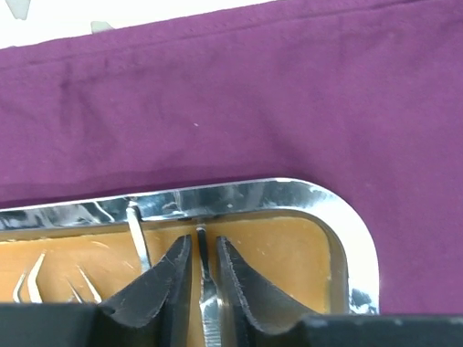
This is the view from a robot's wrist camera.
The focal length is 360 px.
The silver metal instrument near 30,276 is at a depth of 0.162 m.
